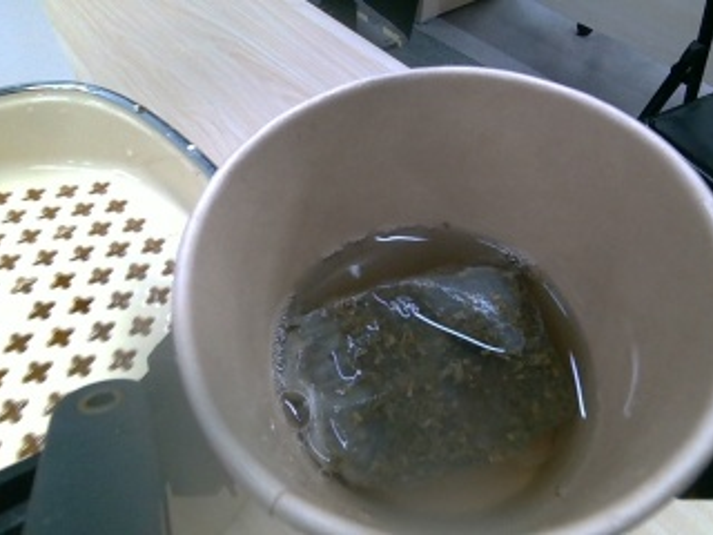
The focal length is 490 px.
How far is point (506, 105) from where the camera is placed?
0.307ft

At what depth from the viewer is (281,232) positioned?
0.101m

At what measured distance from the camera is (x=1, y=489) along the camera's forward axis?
64mm

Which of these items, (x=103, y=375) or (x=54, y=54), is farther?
(x=54, y=54)

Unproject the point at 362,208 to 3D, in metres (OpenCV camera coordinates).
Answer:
(0.002, -0.015, 0.122)

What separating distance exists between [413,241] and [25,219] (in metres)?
0.137

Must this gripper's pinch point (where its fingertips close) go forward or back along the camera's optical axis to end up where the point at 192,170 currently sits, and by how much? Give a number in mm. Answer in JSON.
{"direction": "forward", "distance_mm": 46}

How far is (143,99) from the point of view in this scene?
0.394m

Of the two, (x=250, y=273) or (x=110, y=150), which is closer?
(x=250, y=273)

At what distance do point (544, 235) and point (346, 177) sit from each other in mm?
50

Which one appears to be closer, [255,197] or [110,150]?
[255,197]

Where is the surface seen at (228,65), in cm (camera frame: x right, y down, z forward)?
(-11.1, -17.5, 42.5)

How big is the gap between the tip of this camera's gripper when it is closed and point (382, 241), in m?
0.027

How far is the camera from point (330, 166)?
0.339ft

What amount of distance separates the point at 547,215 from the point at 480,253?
27 millimetres

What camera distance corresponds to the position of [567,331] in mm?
117

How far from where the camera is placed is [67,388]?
13.6 cm

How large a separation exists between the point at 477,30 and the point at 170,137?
1917 mm

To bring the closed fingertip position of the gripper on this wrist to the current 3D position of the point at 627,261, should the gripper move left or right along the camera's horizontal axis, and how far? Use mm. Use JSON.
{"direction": "right", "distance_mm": 37}

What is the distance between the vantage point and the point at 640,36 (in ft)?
4.287

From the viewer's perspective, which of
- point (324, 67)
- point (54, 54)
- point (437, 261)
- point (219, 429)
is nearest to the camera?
point (219, 429)

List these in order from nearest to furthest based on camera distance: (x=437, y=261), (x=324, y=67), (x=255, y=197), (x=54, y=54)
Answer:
(x=255, y=197) → (x=437, y=261) → (x=54, y=54) → (x=324, y=67)

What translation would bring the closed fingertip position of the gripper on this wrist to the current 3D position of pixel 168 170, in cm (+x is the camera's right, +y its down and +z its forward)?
(-8.0, -4.2, 5.8)

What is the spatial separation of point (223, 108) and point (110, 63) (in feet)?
0.399

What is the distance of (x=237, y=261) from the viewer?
8.8cm

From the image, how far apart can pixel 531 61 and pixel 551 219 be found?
5.987 ft

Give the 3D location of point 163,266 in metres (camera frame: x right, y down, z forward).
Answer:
(-0.063, 0.000, 0.162)
